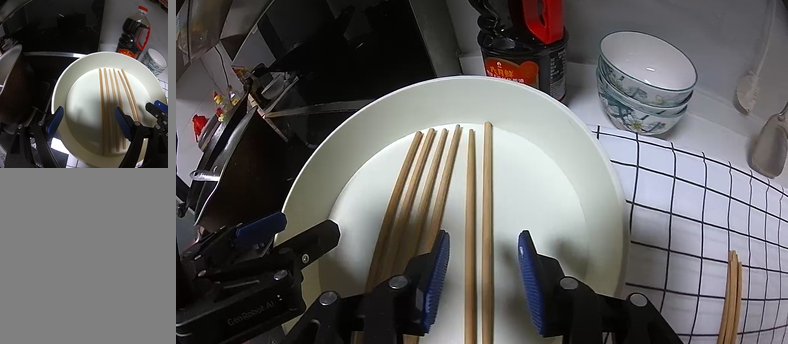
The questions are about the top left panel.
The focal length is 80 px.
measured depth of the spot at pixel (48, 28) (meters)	0.239
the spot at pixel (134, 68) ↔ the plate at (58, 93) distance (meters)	0.238
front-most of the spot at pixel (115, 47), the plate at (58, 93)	plate at (58, 93)
